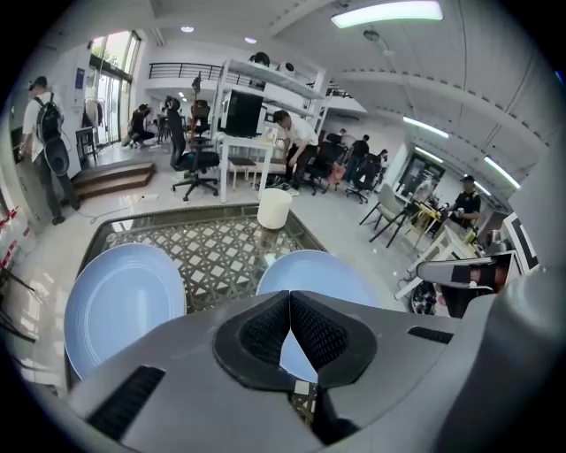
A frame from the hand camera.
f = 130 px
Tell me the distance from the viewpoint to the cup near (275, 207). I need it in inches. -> ~13.3 inches
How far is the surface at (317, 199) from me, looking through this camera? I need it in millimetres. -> ~2355 millimetres
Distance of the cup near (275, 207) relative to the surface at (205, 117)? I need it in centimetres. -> ~401.2 centimetres
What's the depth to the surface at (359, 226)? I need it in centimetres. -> ~197.9 centimetres
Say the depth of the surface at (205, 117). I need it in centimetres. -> ~251.4 centimetres
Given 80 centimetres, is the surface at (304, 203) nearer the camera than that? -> No
